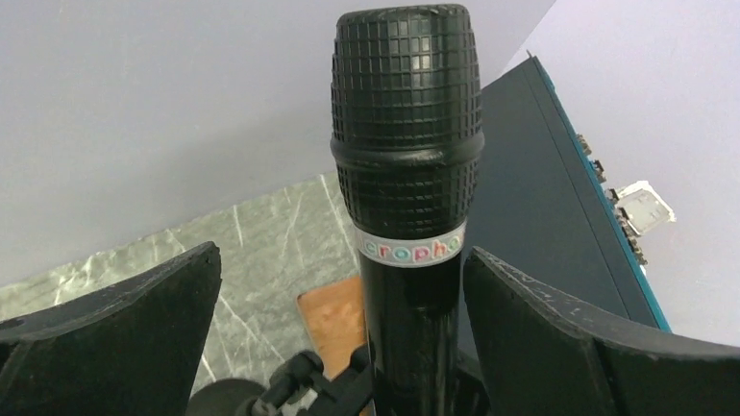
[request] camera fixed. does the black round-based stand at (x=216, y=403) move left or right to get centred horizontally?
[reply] Right
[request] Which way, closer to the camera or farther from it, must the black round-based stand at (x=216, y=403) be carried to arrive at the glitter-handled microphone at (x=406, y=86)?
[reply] Closer
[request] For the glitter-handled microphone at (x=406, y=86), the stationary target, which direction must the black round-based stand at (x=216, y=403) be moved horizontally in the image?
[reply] Right
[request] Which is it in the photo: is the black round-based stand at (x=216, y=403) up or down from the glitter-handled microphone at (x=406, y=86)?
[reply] Down
